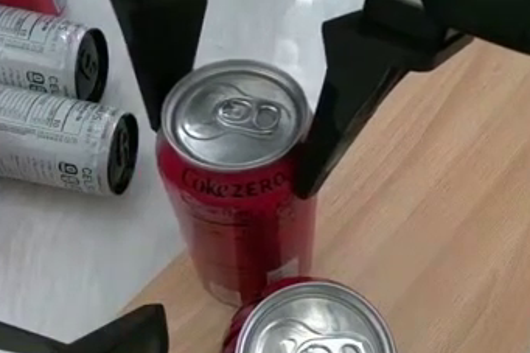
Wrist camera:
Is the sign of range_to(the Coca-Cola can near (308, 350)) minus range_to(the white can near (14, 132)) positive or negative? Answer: negative
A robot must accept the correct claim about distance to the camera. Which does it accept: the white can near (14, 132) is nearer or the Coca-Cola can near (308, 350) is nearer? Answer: the Coca-Cola can is nearer
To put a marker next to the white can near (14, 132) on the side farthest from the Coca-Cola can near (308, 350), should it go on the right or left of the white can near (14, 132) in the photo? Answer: left
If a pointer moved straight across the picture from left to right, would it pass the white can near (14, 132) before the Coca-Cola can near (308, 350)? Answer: yes
